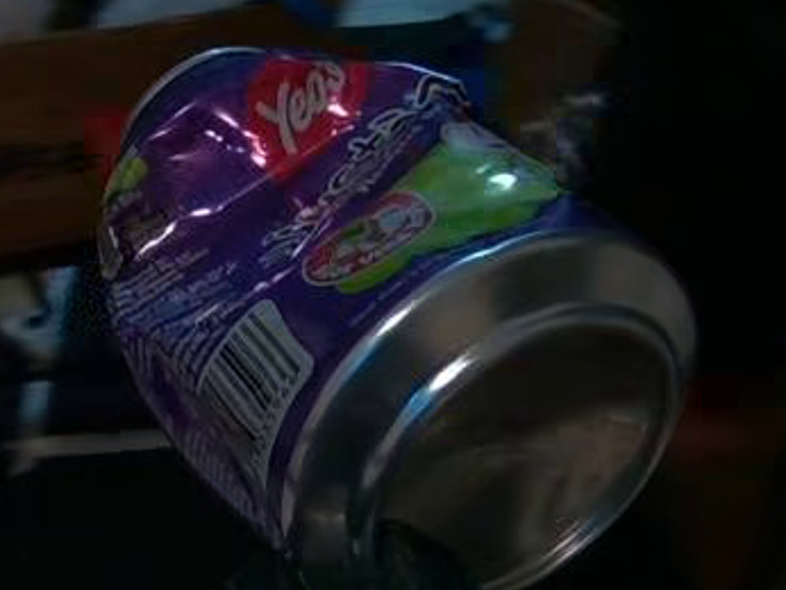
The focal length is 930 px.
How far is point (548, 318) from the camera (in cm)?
10.3
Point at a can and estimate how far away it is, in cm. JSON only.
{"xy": [380, 325], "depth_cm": 10.0}
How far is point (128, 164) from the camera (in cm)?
15.5
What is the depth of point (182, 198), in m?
0.14
